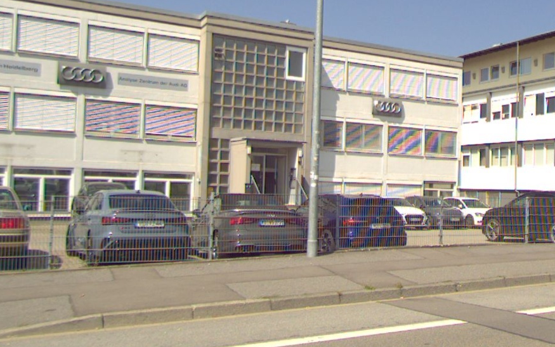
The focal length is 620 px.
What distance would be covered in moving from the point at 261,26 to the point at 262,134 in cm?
486

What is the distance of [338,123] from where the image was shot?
1275 inches

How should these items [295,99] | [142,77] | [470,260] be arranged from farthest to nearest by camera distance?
[295,99] > [142,77] > [470,260]

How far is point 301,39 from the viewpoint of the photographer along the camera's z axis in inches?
1194

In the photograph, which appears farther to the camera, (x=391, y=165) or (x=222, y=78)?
(x=391, y=165)

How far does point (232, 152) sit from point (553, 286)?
2032cm

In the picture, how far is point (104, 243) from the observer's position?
1063 cm

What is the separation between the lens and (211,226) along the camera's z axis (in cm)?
1318

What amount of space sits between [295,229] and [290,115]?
18.4 m

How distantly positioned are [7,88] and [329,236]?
17.9 metres

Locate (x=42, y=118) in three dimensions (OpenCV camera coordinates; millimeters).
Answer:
(-9443, -2174, 27250)

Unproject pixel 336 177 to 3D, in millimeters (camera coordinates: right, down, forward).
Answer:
(3084, 197, 32185)

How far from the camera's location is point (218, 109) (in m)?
29.0

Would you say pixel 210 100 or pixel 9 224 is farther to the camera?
pixel 210 100

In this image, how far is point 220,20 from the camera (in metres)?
28.8

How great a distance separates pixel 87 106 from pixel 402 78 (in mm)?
16253

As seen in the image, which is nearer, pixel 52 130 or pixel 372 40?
pixel 52 130

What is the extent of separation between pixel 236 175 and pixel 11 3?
11034mm

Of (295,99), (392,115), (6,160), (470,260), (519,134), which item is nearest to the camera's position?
(470,260)

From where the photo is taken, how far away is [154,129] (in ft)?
94.5

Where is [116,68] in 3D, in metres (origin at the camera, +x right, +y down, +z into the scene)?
(-6.81, -4.36, 28.20)

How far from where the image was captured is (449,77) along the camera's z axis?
115 ft

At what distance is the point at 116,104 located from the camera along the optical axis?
33069 millimetres
